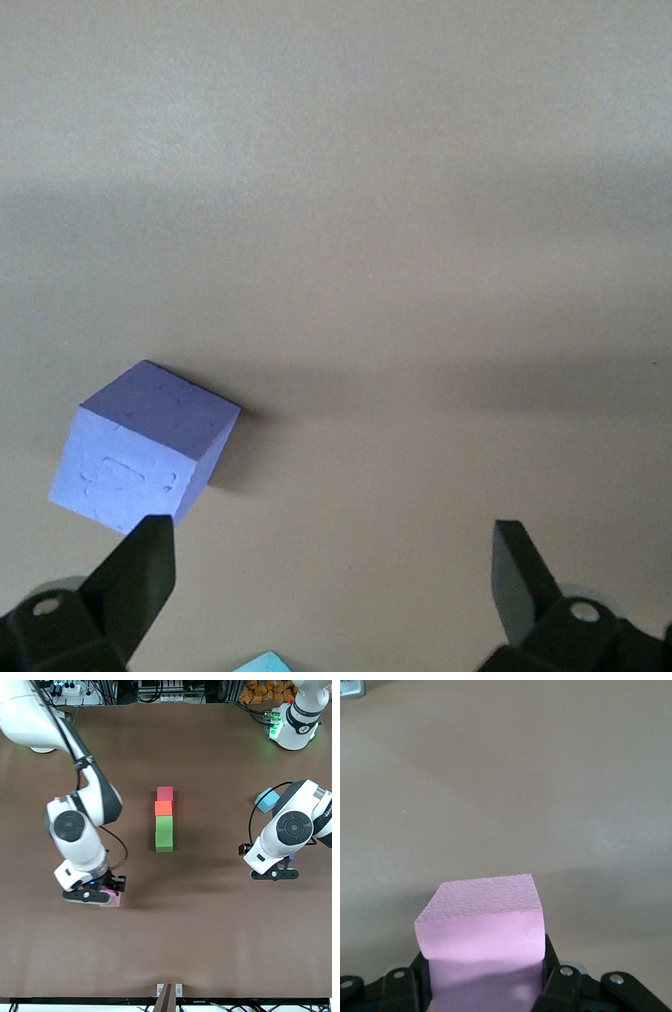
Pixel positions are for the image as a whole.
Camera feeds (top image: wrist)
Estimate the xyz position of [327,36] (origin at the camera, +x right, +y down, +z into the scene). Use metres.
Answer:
(-0.004, -0.135, 0.245)

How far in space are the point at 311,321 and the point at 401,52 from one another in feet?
0.440

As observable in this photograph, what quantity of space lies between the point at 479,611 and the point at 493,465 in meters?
0.103

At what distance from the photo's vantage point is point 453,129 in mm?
248

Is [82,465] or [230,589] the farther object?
[230,589]

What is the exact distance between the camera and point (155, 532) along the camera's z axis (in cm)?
14.1

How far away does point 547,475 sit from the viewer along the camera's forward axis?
29.2cm

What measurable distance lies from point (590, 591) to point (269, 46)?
342 millimetres

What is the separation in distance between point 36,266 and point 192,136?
115mm

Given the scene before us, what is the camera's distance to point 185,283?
292mm

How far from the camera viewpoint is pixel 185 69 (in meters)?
0.260

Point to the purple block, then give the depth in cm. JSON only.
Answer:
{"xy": [145, 446], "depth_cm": 25.5}

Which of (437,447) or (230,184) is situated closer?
(230,184)

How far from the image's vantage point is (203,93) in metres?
0.262

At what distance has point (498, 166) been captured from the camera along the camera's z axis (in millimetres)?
249

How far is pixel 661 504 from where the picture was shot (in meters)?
0.286

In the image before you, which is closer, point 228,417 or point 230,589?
point 228,417

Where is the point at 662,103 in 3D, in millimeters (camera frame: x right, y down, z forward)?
(144, -103, 230)
